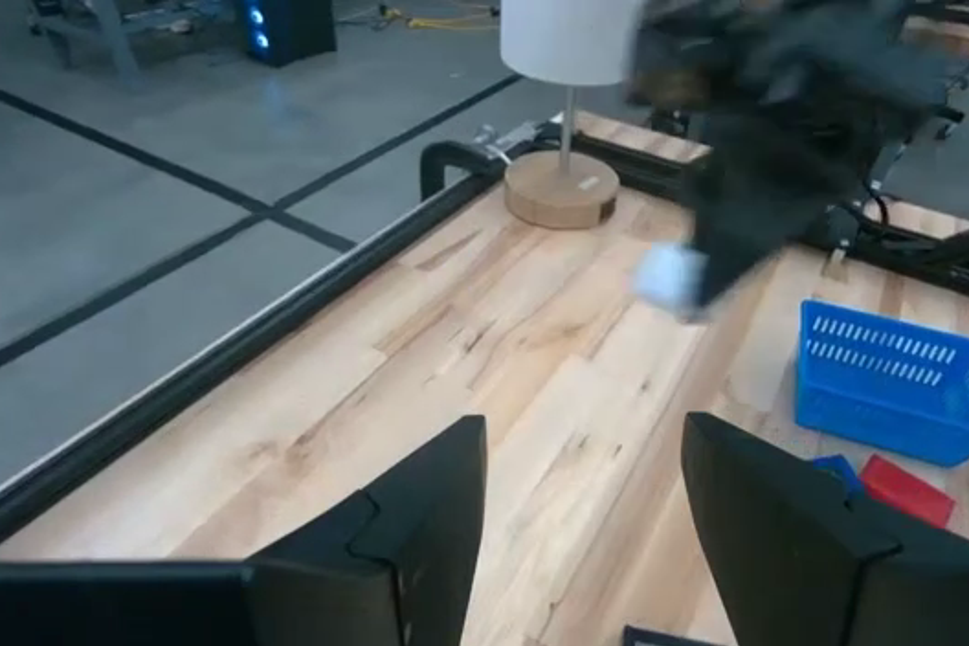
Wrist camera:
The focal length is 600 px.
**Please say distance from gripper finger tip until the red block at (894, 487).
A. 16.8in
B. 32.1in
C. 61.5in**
A.

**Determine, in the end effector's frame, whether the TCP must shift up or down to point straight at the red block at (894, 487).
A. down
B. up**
A.

